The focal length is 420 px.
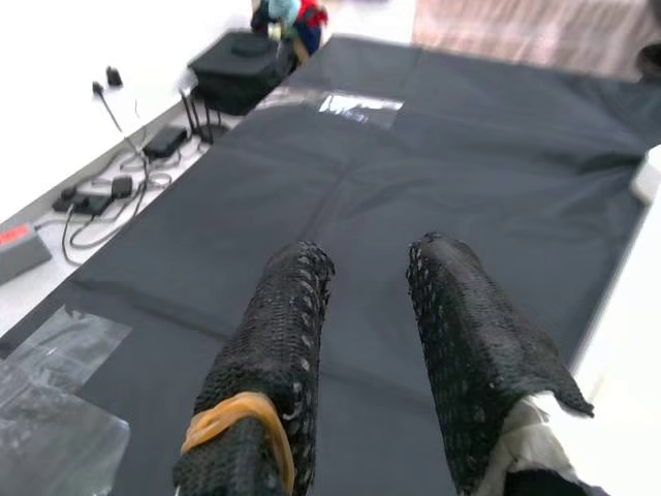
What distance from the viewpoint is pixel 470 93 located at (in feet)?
1.597

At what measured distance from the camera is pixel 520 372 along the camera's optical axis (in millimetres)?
57

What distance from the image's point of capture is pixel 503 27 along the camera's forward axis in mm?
933

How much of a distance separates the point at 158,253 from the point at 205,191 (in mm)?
72

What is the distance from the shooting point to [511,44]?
952 mm

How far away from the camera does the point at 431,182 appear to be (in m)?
0.360

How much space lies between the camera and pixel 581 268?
0.971 ft

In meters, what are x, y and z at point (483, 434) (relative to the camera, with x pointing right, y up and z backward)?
(0.021, -0.027, -0.059)

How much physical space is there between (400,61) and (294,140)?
241mm

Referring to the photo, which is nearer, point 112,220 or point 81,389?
point 81,389

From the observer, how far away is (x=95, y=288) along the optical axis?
270 mm

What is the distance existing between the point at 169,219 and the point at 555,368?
30.6 cm

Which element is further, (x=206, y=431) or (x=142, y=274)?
(x=142, y=274)

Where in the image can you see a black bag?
[239, 70]

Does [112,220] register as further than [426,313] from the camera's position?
Yes

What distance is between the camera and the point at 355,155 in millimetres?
385

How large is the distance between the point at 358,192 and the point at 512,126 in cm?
20.0

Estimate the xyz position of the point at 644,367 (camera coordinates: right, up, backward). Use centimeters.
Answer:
(17.1, -6.8, -22.9)
